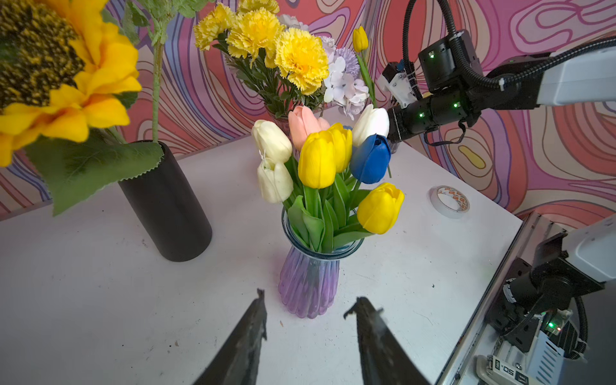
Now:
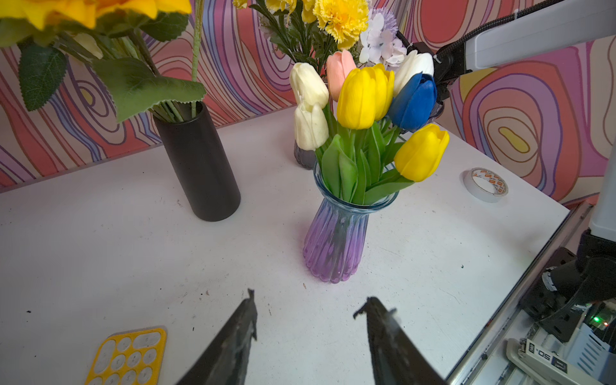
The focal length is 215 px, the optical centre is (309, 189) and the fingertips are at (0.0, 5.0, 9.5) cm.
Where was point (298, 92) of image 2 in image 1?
[260, 148]
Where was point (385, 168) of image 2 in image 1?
[352, 211]
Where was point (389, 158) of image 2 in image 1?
[354, 203]
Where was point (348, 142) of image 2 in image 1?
[312, 193]
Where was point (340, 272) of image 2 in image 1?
[317, 305]
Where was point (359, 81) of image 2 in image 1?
[317, 148]
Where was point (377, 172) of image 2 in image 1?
[343, 217]
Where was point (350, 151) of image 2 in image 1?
[315, 204]
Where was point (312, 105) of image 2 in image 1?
[274, 162]
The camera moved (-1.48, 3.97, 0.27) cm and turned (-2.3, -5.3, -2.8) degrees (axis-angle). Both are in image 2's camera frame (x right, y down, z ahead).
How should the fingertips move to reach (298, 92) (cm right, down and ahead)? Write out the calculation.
Match in image 1: (260, 148)
Lens distortion: small, but non-square pixels can throw off triangulation
Depth ≈ 20.3 cm
Right of the camera ≈ -1.1 cm
Down from the camera ≈ -8.5 cm
Offset = (right, down, depth) − fingertips = (-1.1, -8.5, 20.3) − (0.0, 5.0, 9.5) = (-1.1, -13.5, 10.8) cm
Between the fingers? no
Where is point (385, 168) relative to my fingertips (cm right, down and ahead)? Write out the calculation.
Match in image 1: (352, 211)
Lens distortion: small
With the camera's turn undone = (352, 211) rotated by (2.3, 5.3, 2.8) degrees = (372, 205)
Shift in y = 205 − 168 = 37 px
Pixels from centre = 205 − 189 = 16 px
Depth = (focal length × move down − pixels from centre × move ahead) ÷ shift = (215 × 3.97 − 16 × 0.27) ÷ 37 = (853.55 − 4.32) ÷ 37 = 849.23 ÷ 37 = 23.0 cm
Right of the camera ≈ 8.2 cm
Down from the camera ≈ -2.1 cm
Offset = (right, down, depth) − fingertips = (8.2, -2.1, 23.0) − (0.0, 5.0, 9.5) = (8.2, -7.1, 13.5) cm
Between the fingers? no
